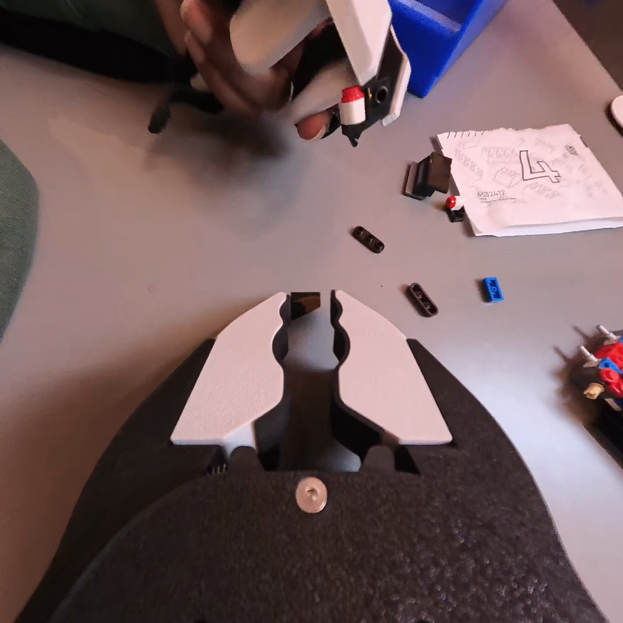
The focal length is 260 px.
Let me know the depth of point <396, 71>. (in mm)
97 millimeters.
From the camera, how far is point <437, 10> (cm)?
27.4 centimeters.
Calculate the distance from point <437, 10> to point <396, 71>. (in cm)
30.4 centimeters.
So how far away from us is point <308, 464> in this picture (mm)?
129 millimeters.
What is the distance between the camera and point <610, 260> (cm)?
19.3 centimeters.
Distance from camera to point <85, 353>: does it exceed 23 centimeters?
No.
